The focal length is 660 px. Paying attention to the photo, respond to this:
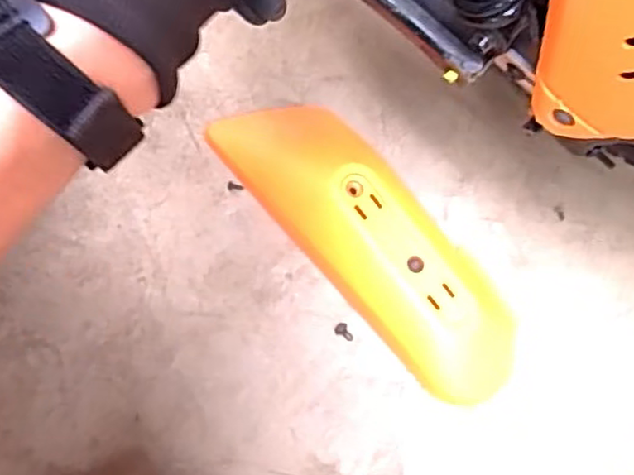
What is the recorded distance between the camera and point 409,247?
540mm

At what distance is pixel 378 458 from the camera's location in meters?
0.549

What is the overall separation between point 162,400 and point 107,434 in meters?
0.052

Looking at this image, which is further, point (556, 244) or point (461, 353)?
point (556, 244)

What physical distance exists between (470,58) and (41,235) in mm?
398

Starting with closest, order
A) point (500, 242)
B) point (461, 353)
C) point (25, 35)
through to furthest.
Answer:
point (25, 35)
point (461, 353)
point (500, 242)

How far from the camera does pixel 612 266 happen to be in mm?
584

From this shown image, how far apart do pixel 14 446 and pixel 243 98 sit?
35.9cm

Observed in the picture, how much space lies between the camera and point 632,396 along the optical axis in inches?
22.04

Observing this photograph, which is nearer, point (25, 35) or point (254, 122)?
point (25, 35)

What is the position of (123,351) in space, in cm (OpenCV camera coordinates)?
(-16.5, 9.7, 55.9)

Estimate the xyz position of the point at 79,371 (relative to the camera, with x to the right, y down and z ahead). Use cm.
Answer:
(-20.0, 11.3, 55.4)

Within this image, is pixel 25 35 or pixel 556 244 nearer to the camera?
pixel 25 35

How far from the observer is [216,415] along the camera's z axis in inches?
21.68

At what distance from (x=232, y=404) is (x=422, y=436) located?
162mm

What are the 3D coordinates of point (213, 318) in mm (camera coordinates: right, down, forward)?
(-89, 70, 568)

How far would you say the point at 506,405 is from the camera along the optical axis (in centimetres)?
55.9

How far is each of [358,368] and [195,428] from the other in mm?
145

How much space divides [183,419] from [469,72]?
0.357 m

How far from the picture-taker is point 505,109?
619 millimetres

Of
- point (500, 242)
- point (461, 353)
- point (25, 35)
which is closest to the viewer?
point (25, 35)

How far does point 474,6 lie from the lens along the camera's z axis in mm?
348

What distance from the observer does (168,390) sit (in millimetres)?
554
